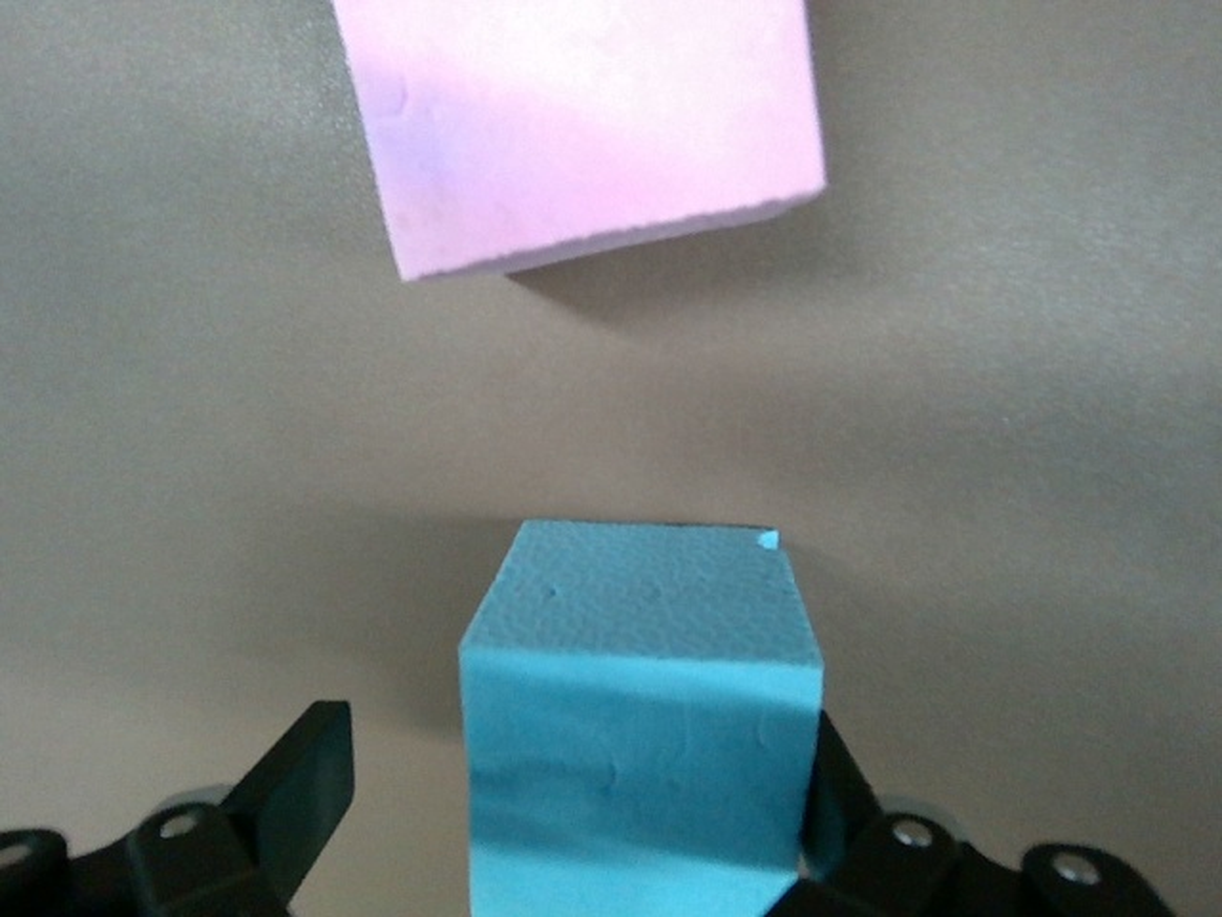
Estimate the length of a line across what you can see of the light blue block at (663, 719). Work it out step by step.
Physical span ~ 5.7 cm
Edges: (464, 719), (816, 719)
Span in the image = 816 - 464 = 352 px
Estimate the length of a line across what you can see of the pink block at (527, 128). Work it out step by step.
Physical span ~ 5.8 cm
Edges: (369, 140), (814, 108)
Span in the image = sqrt((814 - 369)**2 + (140 - 108)**2) = 446 px
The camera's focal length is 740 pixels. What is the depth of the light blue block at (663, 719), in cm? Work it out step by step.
Distance from the camera = focal length * physical span / span in the image = 740 * 5.7 / 352 = 12.0 cm
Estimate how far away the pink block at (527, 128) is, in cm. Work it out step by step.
Distance from the camera = focal length * physical span / span in the image = 740 * 5.8 / 446 = 9.6 cm
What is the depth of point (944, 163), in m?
0.147
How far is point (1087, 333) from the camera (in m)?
0.153
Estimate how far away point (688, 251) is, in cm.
15.6
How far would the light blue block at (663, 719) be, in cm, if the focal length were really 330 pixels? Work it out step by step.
Distance from the camera = focal length * physical span / span in the image = 330 * 5.7 / 352 = 5.3 cm
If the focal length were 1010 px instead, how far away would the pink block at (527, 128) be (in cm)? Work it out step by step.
Distance from the camera = focal length * physical span / span in the image = 1010 * 5.8 / 446 = 13.1 cm
